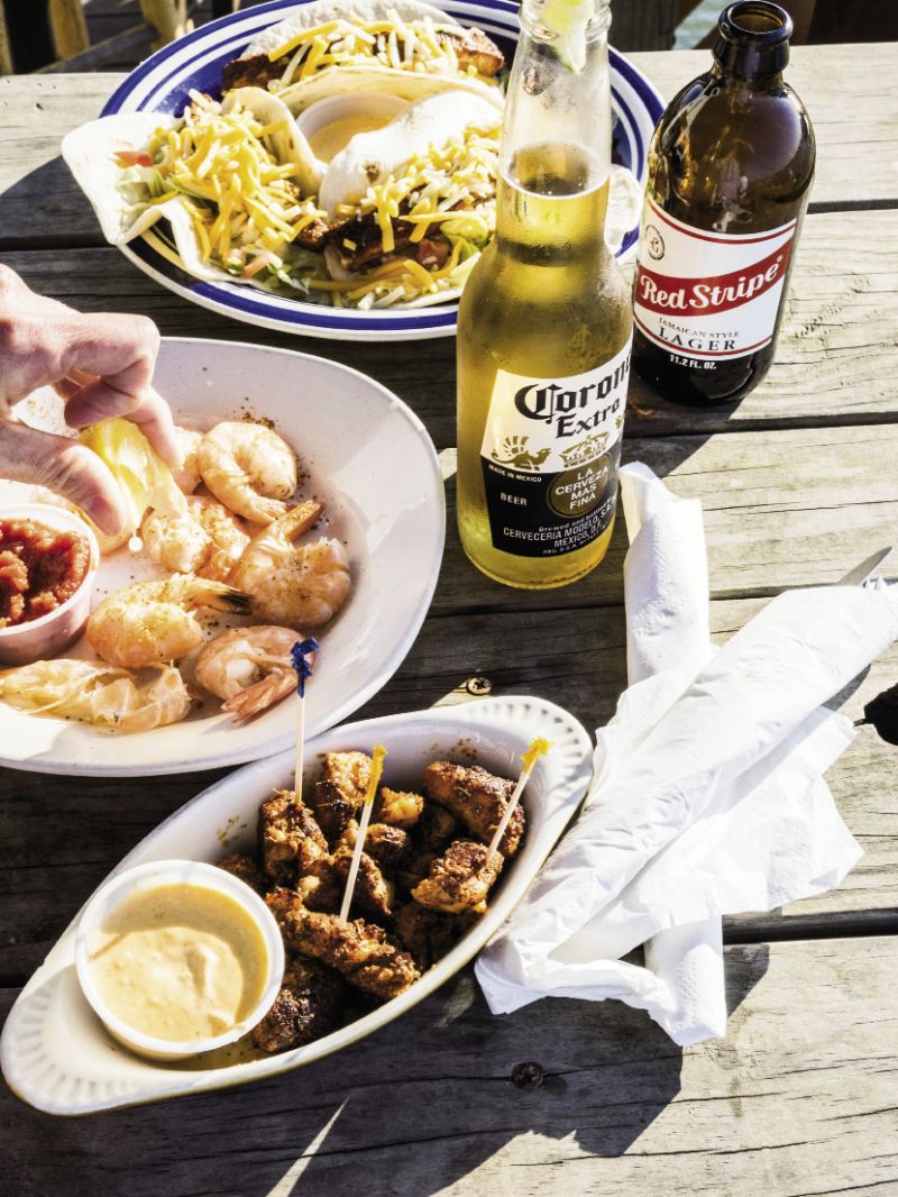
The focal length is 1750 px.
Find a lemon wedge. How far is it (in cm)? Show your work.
Location: (135, 469)
Opposite edges: (101, 420), (166, 513)
Span in pixels = √((166 − 101)² + (513 − 420)²) = 113 px
Real span ≈ 5.0 cm
Distance from the camera = focal length × real span ÷ span in pixels = 1750 × 5.0 ÷ 113 = 77.4 cm
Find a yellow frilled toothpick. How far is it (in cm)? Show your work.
Location: (363, 828)
Opposite edges: (341, 922), (381, 745)
Span in pixels = √((381 − 341)² + (922 − 745)²) = 181 px
Real span ≈ 6.3 cm
Distance from the camera = focal length × real span ÷ span in pixels = 1750 × 6.3 ÷ 181 = 60.9 cm
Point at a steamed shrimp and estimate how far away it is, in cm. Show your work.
Location: (157, 619)
Opposite edges: (89, 642), (239, 592)
Span in pixels = √((239 − 89)² + (642 − 592)²) = 158 px
Real span ≈ 6.6 cm
Distance from the camera = focal length × real span ÷ span in pixels = 1750 × 6.6 ÷ 158 = 73.1 cm
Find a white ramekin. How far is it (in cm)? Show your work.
Location: (168, 877)
Opposite edges: (85, 908), (276, 995)
Span in pixels = √((276 − 85)² + (995 − 908)²) = 210 px
Real span ≈ 7.3 cm
Distance from the camera = focal length × real span ÷ span in pixels = 1750 × 7.3 ÷ 210 = 60.8 cm
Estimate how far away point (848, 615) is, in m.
0.690
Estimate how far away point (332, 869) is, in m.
0.645
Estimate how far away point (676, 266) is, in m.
0.753
